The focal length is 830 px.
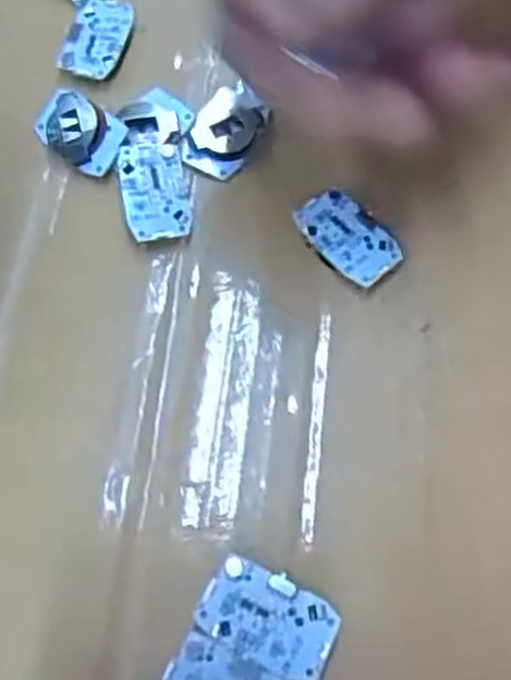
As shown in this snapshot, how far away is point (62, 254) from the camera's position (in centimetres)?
23.0

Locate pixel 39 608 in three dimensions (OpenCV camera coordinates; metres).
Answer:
(-0.048, 0.059, 0.194)

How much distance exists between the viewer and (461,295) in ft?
0.74

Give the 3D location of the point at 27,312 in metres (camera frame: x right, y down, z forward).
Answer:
(-0.061, -0.008, 0.224)

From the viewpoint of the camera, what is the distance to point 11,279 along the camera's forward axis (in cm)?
22.8

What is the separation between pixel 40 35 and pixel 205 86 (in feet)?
0.18

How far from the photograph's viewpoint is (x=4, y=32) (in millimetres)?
258

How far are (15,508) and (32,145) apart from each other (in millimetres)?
105

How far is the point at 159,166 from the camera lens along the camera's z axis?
0.766 ft

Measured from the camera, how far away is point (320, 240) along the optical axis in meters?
0.23

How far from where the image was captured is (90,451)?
0.21 metres

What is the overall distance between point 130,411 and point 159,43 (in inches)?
4.74

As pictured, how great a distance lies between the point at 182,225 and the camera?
229 mm

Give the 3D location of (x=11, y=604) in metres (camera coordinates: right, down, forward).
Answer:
(-0.055, 0.058, 0.194)

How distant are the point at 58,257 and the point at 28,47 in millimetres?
75

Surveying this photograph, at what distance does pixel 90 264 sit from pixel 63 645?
95mm

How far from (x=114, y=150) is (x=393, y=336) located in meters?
0.09

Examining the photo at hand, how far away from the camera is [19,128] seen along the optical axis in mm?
246
